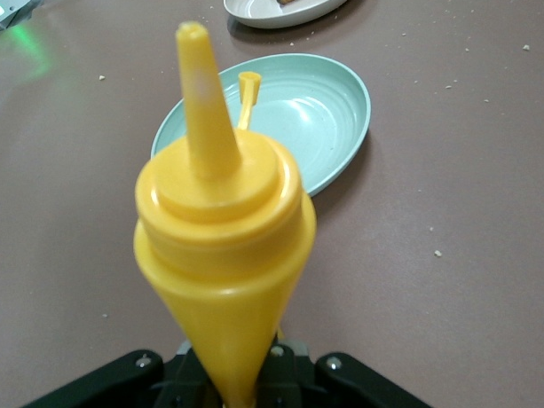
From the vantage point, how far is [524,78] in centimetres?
28.1

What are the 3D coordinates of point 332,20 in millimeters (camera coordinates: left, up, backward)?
(-73, 223, -413)

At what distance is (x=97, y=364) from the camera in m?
0.239

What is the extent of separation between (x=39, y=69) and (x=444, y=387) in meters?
0.700

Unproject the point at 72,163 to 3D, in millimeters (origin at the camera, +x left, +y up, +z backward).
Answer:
(228, 46, -389)

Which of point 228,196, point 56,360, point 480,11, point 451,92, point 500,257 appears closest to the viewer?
point 228,196

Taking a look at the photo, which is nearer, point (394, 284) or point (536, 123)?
point (394, 284)

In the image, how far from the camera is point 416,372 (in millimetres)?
184

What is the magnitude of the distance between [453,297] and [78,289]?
28.0 cm

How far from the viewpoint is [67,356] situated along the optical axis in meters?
0.250

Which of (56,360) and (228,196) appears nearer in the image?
(228,196)

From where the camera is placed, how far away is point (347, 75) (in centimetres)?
30.9

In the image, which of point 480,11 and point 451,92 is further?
point 480,11

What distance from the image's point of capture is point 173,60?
1.516 ft

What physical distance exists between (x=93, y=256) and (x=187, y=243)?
0.271 m

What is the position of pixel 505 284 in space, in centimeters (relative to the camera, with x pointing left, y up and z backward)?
(-13.5, -4.7, -19.7)

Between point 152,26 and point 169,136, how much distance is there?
0.322m

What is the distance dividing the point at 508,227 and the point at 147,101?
1.285 ft

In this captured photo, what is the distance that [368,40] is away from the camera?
371 mm

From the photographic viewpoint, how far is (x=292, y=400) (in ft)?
0.286

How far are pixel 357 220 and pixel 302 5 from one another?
339 mm

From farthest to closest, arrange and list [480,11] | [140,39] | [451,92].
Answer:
[140,39], [480,11], [451,92]

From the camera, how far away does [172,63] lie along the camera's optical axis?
1.509 ft
